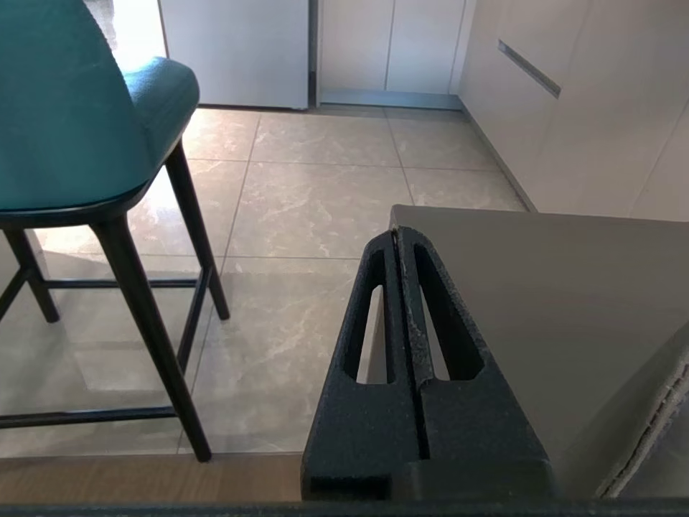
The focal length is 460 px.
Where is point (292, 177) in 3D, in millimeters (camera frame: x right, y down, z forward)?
(-195, -312, 1777)

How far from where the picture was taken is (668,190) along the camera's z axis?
3.026ft

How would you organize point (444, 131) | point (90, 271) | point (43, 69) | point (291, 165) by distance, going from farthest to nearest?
point (444, 131) > point (291, 165) > point (90, 271) > point (43, 69)

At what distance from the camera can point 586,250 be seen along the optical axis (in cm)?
48.7

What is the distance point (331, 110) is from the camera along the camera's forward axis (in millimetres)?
2328

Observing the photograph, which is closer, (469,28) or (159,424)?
(159,424)

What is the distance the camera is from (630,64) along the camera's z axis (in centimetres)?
104.5

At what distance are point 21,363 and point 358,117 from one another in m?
1.744

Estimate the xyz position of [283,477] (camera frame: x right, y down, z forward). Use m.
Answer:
(-0.114, 0.412, 0.871)

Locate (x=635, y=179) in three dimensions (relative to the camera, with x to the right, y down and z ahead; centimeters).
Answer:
(66.4, -17.9, 102.1)

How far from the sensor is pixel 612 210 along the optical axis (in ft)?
3.625

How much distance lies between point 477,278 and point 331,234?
1.088 meters

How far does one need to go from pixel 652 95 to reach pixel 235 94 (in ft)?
5.859

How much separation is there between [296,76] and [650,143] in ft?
5.298

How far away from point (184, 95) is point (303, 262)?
713 mm

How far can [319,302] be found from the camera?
1.247 meters

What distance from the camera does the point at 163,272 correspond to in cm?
130.6

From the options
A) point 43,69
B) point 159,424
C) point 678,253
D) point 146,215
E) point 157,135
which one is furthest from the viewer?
point 146,215

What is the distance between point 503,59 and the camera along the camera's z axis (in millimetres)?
1766

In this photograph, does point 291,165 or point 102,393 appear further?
point 291,165

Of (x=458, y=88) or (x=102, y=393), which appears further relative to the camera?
(x=458, y=88)

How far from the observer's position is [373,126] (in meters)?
2.199

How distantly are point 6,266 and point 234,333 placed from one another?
62.0cm
